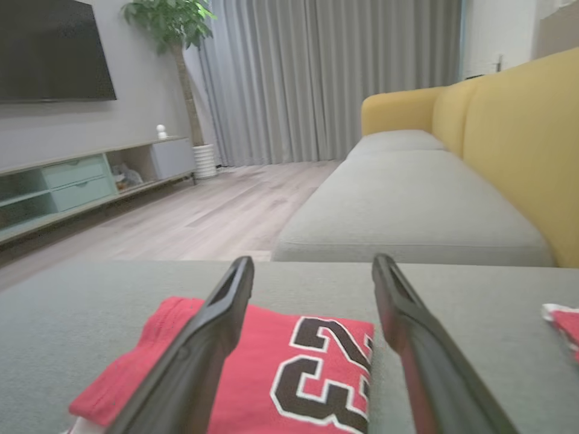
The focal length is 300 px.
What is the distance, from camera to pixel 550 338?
233 mm

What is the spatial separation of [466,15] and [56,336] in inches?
136.79

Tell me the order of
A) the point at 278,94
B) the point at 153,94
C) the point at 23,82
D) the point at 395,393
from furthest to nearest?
1. the point at 278,94
2. the point at 153,94
3. the point at 23,82
4. the point at 395,393

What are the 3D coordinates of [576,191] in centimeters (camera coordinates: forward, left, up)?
(46.8, -49.0, 4.6)

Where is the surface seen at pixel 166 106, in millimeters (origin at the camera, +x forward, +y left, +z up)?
(3242, 1270, 1133)

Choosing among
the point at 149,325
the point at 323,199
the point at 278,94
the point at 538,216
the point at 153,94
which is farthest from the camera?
the point at 278,94

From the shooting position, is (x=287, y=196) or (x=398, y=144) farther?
(x=287, y=196)

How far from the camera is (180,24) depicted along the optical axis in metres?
2.93

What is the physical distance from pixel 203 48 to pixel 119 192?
230.1 cm

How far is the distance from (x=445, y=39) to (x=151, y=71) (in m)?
2.88

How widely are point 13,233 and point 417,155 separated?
2177 mm

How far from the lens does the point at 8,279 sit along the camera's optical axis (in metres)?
1.49

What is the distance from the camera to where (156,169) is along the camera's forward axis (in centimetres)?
268.9

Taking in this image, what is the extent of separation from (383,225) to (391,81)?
3.08 m

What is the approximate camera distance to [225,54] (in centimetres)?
367.0

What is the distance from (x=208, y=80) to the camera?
3850 mm

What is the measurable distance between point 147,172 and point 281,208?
4.702 feet

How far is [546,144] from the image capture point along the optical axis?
0.59 m

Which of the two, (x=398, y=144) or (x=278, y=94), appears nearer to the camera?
(x=398, y=144)

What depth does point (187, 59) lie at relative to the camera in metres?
3.51

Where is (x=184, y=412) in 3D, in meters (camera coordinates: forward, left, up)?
(0.059, 0.022, -0.040)

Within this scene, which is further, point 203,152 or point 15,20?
point 203,152

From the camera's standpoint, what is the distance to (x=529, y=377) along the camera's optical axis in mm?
201
